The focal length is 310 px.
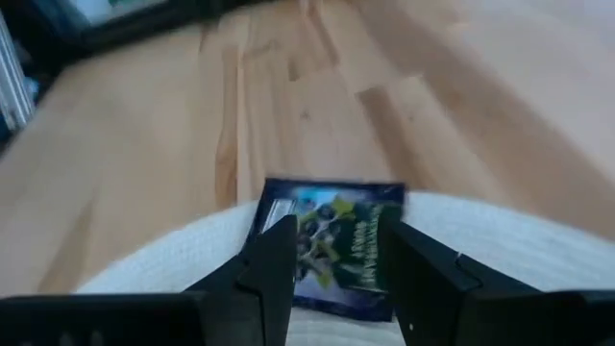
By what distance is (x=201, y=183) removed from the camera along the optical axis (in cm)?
20.1

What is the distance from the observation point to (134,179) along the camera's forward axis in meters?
0.222

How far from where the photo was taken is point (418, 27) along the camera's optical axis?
0.263 metres

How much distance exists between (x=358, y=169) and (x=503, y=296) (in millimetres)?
128

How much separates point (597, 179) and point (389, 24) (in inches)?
8.09

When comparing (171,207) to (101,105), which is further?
(101,105)

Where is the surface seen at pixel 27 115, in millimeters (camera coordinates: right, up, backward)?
(-286, 58, -309)

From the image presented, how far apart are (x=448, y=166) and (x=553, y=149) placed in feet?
0.165

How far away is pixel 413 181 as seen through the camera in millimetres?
161

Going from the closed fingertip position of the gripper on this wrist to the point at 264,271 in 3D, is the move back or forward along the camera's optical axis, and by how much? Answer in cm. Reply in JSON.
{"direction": "back", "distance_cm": 4.3}

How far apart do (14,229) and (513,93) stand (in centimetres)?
34.4

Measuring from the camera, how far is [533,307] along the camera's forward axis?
0.042 metres

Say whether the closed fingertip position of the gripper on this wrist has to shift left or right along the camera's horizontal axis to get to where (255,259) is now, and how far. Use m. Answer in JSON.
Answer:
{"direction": "left", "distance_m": 0.024}

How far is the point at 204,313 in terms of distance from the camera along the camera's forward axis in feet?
0.114

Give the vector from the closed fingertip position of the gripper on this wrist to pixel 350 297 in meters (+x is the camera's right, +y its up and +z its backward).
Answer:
(0.005, -0.032, -0.018)

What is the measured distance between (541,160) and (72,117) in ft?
1.319

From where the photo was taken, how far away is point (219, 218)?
0.176m

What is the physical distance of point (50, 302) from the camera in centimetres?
3.4

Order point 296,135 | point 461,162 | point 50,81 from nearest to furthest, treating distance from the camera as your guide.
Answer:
point 461,162, point 296,135, point 50,81

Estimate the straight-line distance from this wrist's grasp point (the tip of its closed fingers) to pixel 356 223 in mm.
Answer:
42

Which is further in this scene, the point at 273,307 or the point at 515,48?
the point at 515,48

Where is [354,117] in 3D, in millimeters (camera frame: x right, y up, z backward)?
(28, 37, -206)

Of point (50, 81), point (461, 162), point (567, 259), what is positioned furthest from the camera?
point (50, 81)

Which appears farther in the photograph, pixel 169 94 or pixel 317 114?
pixel 169 94

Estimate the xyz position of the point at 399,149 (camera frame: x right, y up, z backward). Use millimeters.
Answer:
(49, 14, -178)

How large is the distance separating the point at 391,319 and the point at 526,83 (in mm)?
165

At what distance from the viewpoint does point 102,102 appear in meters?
0.327
